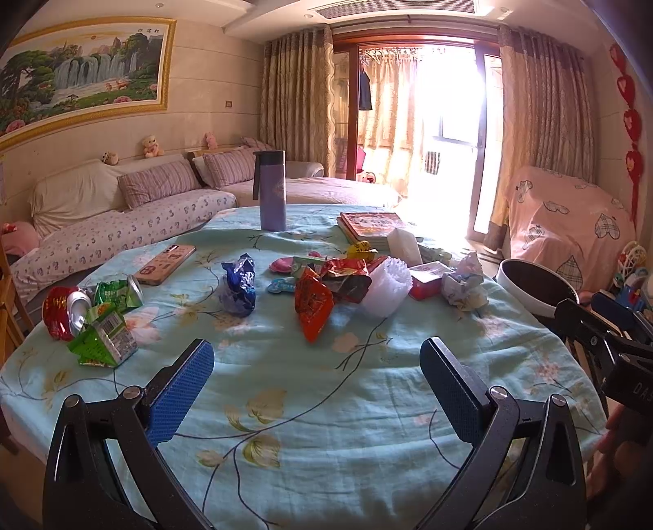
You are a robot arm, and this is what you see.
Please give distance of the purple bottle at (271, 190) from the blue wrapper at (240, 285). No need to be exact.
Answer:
approximately 301 mm
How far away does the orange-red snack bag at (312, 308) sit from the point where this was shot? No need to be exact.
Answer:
approximately 290 mm
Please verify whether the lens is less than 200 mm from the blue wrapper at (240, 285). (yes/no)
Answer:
no
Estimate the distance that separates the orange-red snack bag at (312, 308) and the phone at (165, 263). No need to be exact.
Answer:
approximately 329 mm
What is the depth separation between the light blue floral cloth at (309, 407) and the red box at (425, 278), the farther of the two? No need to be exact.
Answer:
approximately 154 mm
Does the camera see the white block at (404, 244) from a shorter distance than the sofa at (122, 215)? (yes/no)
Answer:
yes
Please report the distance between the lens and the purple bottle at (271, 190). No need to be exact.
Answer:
approximately 533 mm
